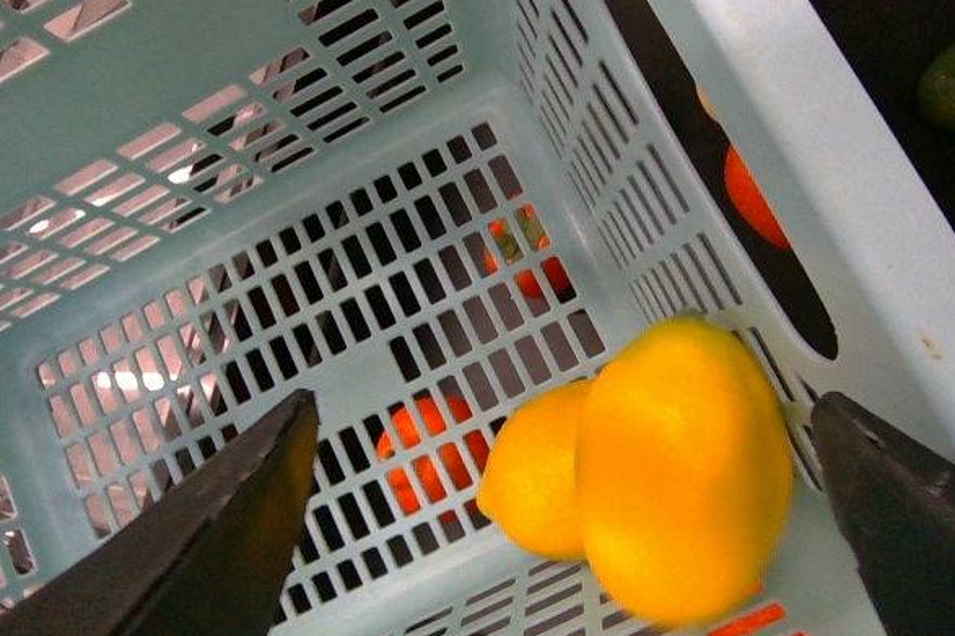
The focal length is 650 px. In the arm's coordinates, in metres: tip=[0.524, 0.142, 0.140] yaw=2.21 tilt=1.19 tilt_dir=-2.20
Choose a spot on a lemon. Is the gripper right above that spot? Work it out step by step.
Lemon: at (684, 464)
Going straight down, the gripper lands at: (756, 520)
Gap right in the picture ≈ -0.012 m
Gap up in the picture ≈ 0.014 m
Picture right, in the arm's axes = (cos(yaw), sin(yaw)) = (cos(2.21), sin(2.21)) = (-0.597, 0.803)
Picture up, in the arm's axes = (-sin(yaw), cos(yaw)) = (-0.803, -0.597)
Move = gap right × picture right + gap up × picture up = -0.012 × (-0.597, 0.803) + 0.014 × (-0.803, -0.597) = (-0.004, -0.018) m
New position = tip + move = (0.524, 0.142) + (-0.004, -0.018) = (0.520, 0.124) m
Distance to move = √((-0.004)² + (-0.018)²) = 0.018 m
Lined up (within 0.02 m)? 0.018 < 0.02, so yes
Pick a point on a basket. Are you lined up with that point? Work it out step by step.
Basket: at (768, 132)
Going straight down, the gripper lands at: (756, 520)
Gap right in the picture ≈ 0.040 m
Gap up in the picture ≈ 0.047 m
Picture right, in the arm's axes = (cos(yaw), sin(yaw)) = (cos(2.21), sin(2.21)) = (-0.597, 0.803)
Picture up, in the arm's axes = (-sin(yaw), cos(yaw)) = (-0.803, -0.597)
Move = gap right × picture right + gap up × picture up = 0.040 × (-0.597, 0.803) + 0.047 × (-0.803, -0.597) = (-0.062, 0.004) m
New position = tip + move = (0.524, 0.142) + (-0.062, 0.004) = (0.462, 0.146) m
Distance to move = √((-0.062)² + 0.004²) = 0.062 m
Lined up (within 0.02 m)? 0.062 ≥ 0.02, so no
